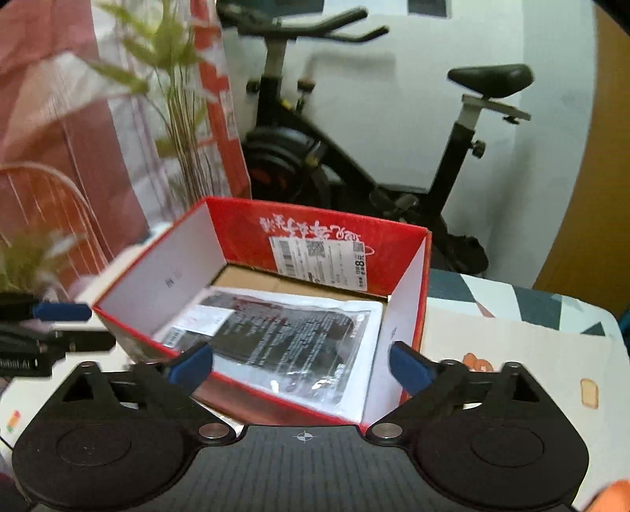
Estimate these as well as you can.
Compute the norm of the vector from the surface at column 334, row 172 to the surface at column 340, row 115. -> 30.9 centimeters
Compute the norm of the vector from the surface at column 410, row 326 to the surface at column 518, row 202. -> 87.9 centimeters
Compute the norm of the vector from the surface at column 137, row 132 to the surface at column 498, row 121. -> 112.2 centimeters
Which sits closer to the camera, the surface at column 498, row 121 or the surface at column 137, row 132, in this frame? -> the surface at column 137, row 132
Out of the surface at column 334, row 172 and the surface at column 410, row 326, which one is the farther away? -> the surface at column 334, row 172
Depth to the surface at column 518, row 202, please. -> 76.5 centimeters
